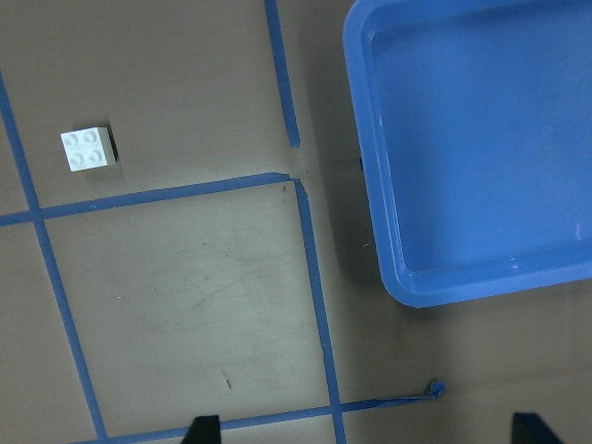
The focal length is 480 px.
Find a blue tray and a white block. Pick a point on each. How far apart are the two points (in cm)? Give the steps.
Blue tray: pixel (508, 113), depth ≈ 41.7 cm
White block: pixel (87, 146), depth ≈ 40.1 cm
Gap in the image plane ≈ 36.1 cm
Depth gap = 41.7 − 40.1 = 1.6 cm
Straight-line distance = √(gap in the image plane² + depth gap²) = √(36.1² + 1.6²) = 36.1 cm
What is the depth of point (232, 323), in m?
0.461
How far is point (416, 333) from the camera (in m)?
0.467
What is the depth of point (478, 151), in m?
0.425
